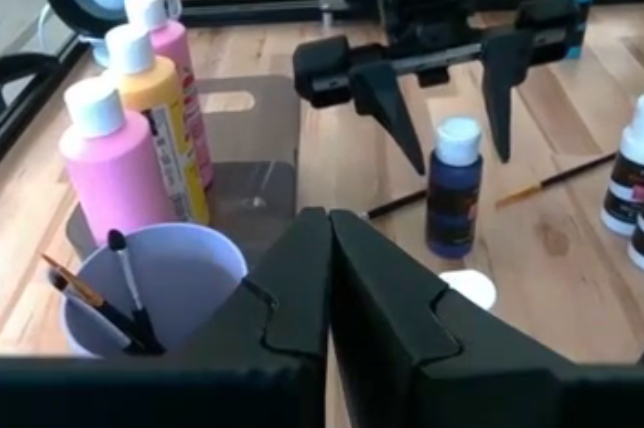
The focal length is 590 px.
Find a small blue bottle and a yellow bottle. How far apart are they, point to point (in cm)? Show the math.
Small blue bottle: pixel (456, 160), depth ≈ 36.9 cm
Yellow bottle: pixel (143, 74), depth ≈ 37.6 cm
Gap across the image ≈ 20.4 cm
Depth gap = 37.6 − 36.9 = 0.7 cm
Distance = √(gap across the image² + depth gap²) = √(20.4² + 0.7²) = 20.4 cm
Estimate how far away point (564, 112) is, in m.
0.545
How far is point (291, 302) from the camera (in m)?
0.070
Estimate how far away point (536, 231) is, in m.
0.427
